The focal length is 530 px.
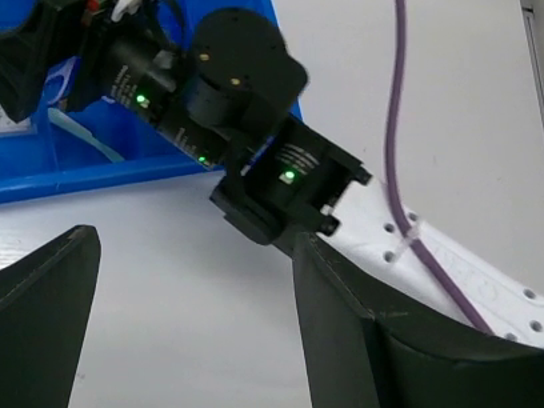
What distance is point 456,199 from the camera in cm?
75.9

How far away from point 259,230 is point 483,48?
65.6 centimetres

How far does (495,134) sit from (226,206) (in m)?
0.603

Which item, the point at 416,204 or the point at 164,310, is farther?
the point at 416,204

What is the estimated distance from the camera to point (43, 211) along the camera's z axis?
19.74 inches

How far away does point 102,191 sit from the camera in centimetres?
53.2

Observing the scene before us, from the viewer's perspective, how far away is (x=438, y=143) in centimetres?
76.4

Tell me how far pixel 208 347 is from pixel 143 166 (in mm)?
210

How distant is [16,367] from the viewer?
3.51 inches

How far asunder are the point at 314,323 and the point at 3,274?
0.221 ft

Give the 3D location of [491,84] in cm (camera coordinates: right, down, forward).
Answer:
(33.7, -18.5, 84.1)

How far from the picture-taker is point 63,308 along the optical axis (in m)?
0.116

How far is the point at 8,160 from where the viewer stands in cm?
49.3

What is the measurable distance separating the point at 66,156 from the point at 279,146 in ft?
0.879

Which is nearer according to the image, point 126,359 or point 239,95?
point 239,95

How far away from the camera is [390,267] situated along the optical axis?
1.122 ft

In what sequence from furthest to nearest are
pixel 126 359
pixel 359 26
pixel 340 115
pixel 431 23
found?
pixel 431 23, pixel 359 26, pixel 340 115, pixel 126 359

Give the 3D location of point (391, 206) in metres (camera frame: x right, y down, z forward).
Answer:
(0.078, 0.001, 0.360)

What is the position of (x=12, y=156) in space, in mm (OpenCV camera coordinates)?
(-258, -47, 495)

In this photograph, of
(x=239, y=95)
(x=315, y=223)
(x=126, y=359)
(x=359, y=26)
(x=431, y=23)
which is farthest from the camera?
(x=431, y=23)

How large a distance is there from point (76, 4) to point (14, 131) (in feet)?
0.798

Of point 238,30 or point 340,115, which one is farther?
point 340,115

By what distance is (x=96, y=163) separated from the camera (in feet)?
1.746
